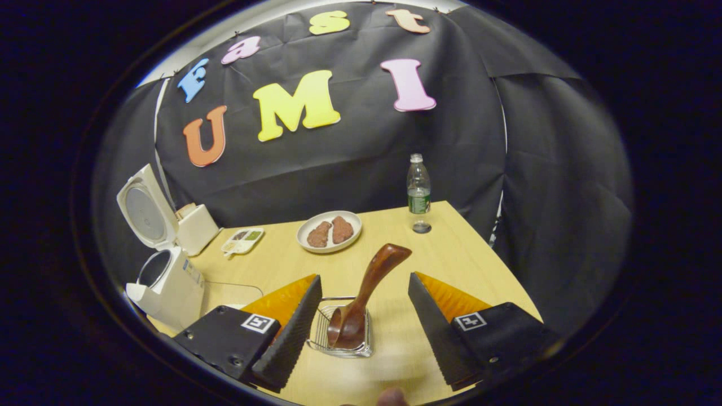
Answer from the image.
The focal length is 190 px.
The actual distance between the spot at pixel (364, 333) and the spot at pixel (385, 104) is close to 759 millimeters.
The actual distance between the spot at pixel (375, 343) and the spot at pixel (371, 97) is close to 815 millimeters.
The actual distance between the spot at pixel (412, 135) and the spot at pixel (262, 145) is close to 620 millimeters.
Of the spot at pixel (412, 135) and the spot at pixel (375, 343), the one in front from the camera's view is the spot at pixel (375, 343).
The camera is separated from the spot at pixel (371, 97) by 581 millimeters.
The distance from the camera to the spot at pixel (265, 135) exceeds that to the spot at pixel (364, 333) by 456 millimeters.
